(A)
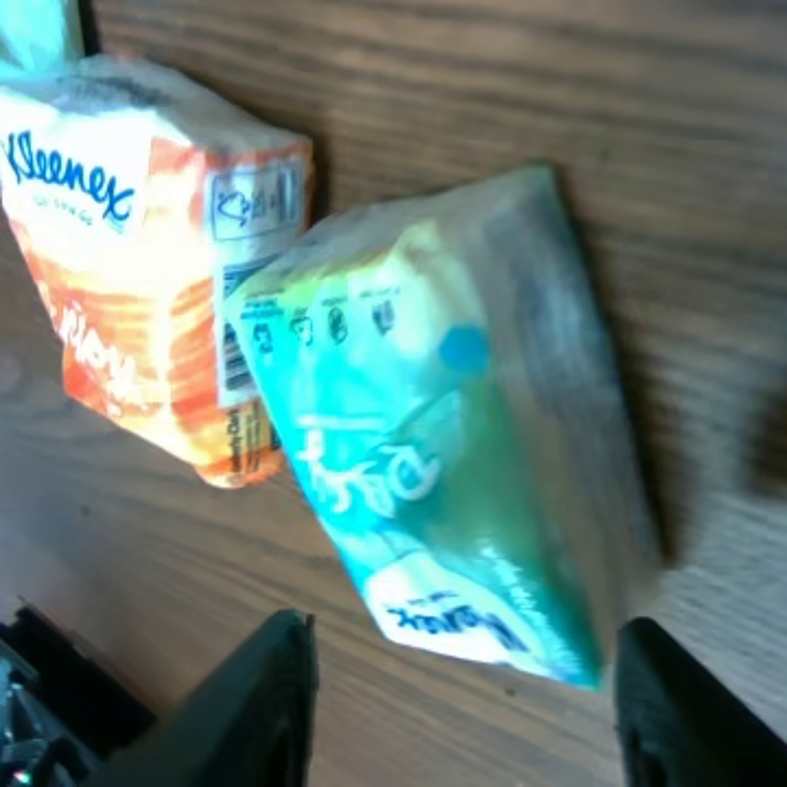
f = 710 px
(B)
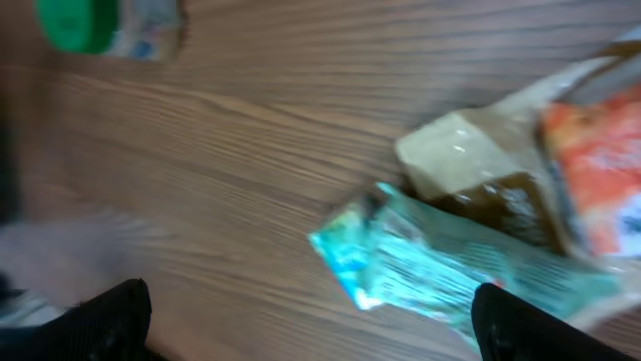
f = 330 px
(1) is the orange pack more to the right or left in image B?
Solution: right
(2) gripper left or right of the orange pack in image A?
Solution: right
